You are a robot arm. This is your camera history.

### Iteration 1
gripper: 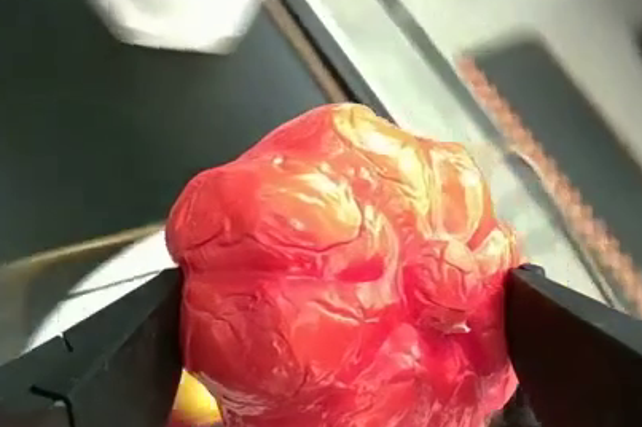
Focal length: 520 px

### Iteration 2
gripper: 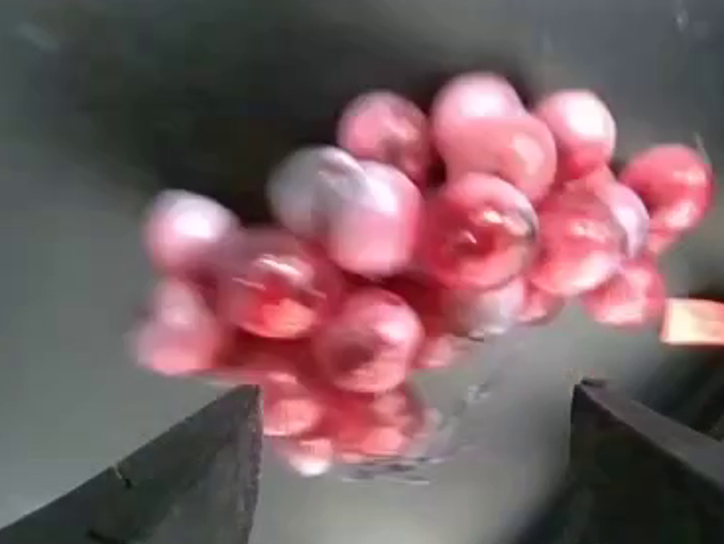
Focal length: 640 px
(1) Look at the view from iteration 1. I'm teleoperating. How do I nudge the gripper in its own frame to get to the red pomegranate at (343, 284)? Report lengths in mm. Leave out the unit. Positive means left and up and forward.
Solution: [+4, +10, -12]
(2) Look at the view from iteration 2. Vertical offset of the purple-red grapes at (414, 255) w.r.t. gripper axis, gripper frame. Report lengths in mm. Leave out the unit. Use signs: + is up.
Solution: +24
